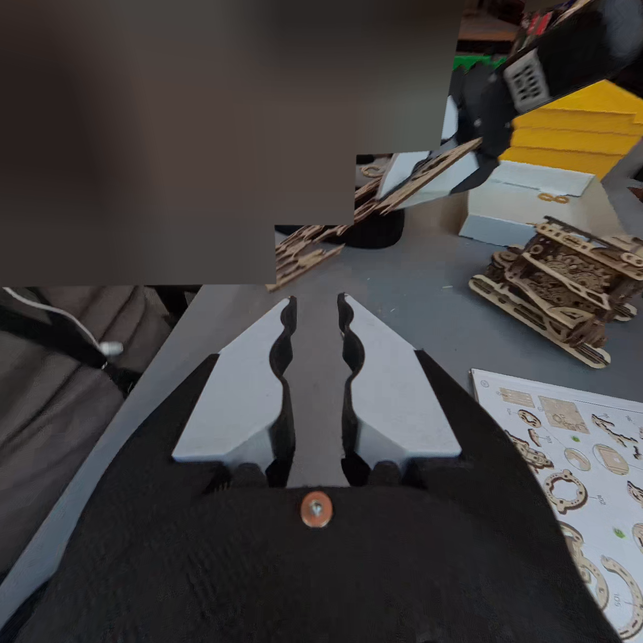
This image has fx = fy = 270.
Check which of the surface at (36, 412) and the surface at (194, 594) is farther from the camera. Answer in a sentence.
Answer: Between the surface at (36, 412) and the surface at (194, 594), the more distant from the lens is the surface at (36, 412).
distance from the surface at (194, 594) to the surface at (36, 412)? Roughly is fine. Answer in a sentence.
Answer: Measured point to point, the surface at (194, 594) and the surface at (36, 412) are 27 cm apart.
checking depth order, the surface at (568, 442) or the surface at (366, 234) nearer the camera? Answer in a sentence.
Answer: Of the surface at (568, 442) and the surface at (366, 234), nearest the camera position is the surface at (568, 442).
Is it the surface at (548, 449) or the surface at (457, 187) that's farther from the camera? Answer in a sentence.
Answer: Between the surface at (548, 449) and the surface at (457, 187), the more distant from the lens is the surface at (457, 187).
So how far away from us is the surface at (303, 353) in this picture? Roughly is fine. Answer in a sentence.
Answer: Judging by eye, the surface at (303, 353) is 25 cm from the camera.
